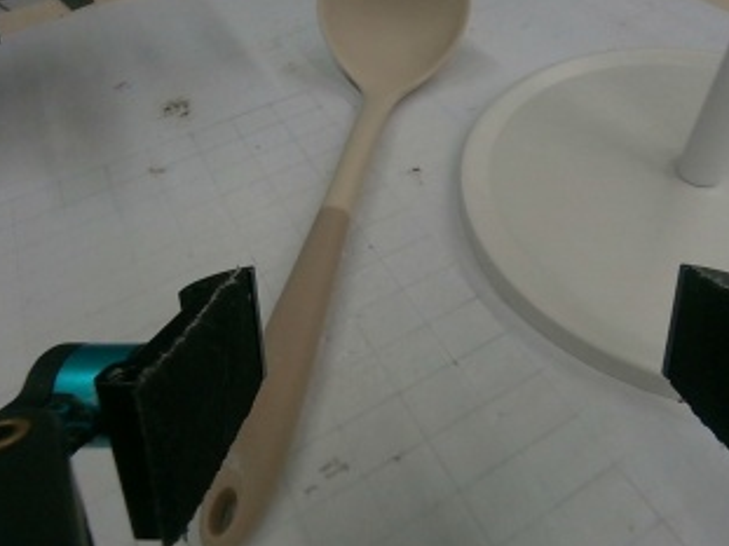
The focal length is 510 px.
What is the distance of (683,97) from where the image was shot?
0.24m

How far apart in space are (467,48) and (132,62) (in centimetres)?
22.3

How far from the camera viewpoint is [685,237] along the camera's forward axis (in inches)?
7.56

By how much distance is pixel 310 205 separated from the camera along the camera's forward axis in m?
0.25

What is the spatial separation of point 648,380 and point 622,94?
0.522 ft

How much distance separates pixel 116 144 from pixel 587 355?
0.27 metres

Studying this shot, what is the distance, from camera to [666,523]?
14.4 centimetres

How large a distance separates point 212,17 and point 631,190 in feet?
1.05

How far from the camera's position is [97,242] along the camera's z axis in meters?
0.25

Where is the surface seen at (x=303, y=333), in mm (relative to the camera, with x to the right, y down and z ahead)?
(-21, 22, 187)

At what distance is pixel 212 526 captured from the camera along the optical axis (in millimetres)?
152

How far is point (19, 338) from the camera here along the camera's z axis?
22.3 cm

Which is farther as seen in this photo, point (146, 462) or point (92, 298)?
point (92, 298)

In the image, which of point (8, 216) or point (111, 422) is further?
point (8, 216)

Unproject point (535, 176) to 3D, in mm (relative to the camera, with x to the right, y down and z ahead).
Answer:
(78, -44, 225)

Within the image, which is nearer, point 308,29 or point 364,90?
point 364,90

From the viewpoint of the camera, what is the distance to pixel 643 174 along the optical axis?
0.707ft

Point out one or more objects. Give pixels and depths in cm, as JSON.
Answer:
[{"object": "handle", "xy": [301, 310], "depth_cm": 19.1}]
